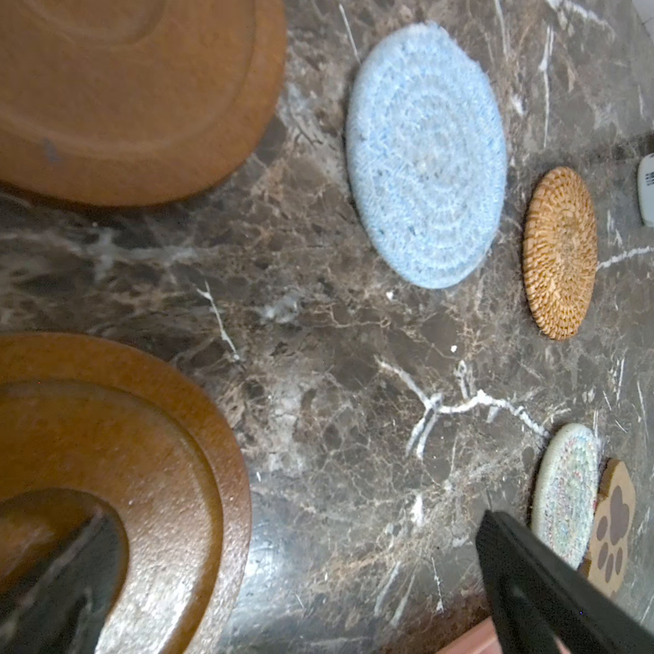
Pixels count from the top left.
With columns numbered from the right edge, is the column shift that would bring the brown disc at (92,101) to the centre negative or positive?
Negative

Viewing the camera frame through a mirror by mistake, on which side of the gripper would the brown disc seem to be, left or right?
Right

